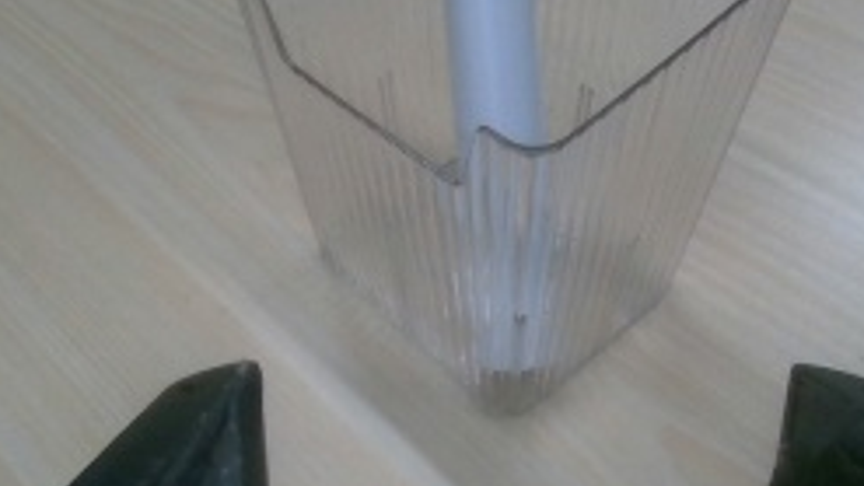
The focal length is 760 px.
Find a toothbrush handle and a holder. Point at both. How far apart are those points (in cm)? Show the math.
Toothbrush handle: pixel (494, 40), depth ≈ 19.9 cm
Holder: pixel (515, 197), depth ≈ 15.1 cm
Difference in the image plane ≈ 5.2 cm
Depth difference = 19.9 - 15.1 = 4.8 cm
Distance = sqrt(difference in the image plane^2 + depth difference^2) = sqrt(5.2^2 + 4.8^2) = 7.1 cm
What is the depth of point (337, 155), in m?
0.203
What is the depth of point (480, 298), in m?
0.191
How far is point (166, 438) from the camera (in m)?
0.077
